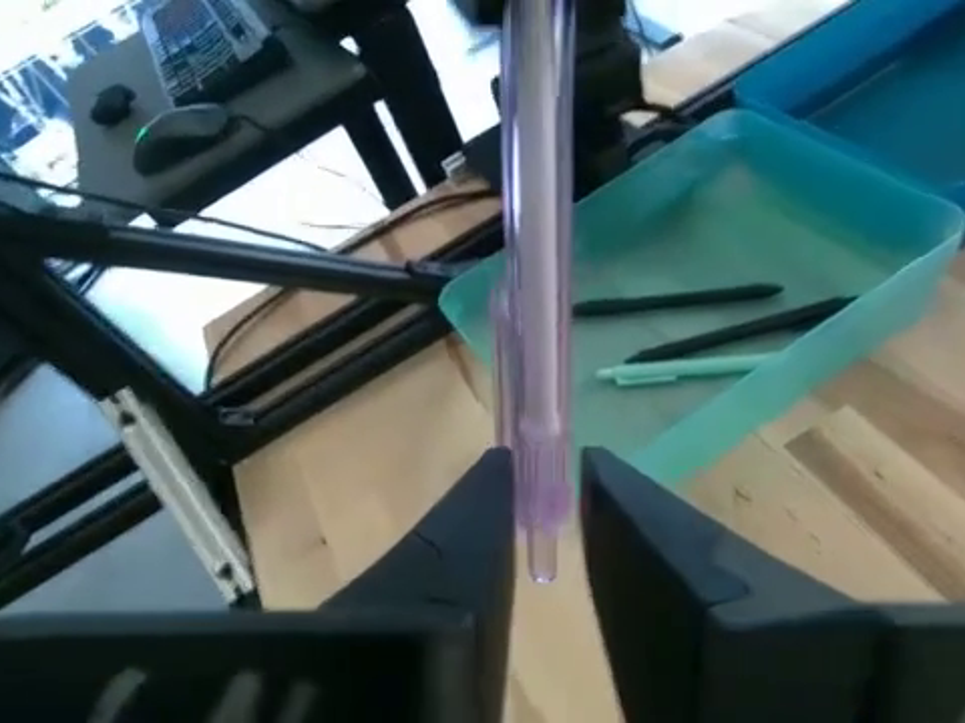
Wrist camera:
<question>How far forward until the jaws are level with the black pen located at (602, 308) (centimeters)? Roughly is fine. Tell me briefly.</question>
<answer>Approximately 35 cm.</answer>
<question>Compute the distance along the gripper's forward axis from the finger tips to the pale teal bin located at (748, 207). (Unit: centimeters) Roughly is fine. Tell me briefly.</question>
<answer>The pale teal bin: 40 cm.</answer>
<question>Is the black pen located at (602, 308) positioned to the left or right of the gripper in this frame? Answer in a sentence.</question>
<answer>The answer is right.</answer>
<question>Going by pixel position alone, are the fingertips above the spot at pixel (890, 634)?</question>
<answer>Yes.</answer>
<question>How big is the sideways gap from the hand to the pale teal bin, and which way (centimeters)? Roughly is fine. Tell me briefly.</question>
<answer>Maybe 18 cm right.</answer>
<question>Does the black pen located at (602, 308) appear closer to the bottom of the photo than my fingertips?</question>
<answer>No.</answer>
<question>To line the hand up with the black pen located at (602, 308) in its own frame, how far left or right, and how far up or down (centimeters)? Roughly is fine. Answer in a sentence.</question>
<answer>Move 7 cm right and 7 cm down.</answer>
